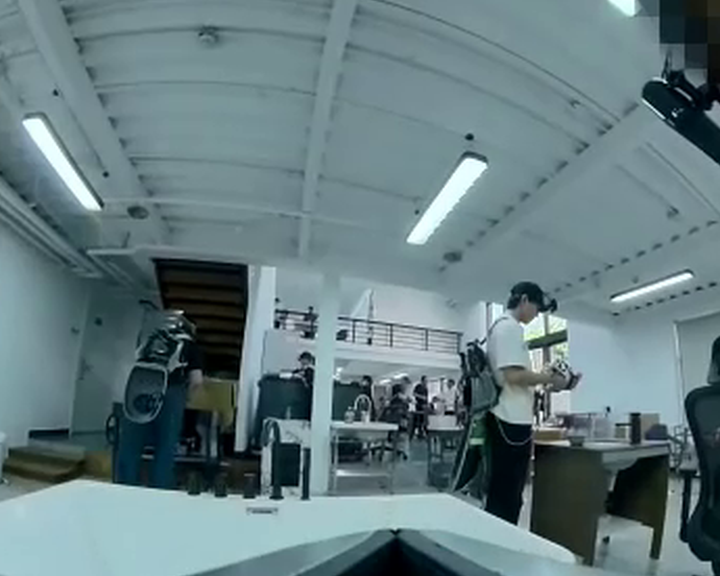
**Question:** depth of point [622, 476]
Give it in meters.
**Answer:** 1.404

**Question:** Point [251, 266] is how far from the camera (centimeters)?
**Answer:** 437.7

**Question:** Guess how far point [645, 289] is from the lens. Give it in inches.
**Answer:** 129.3

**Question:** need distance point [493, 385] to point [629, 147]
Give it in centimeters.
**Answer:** 201.9

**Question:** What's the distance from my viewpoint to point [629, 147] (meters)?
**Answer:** 1.831

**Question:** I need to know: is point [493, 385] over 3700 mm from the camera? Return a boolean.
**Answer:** False

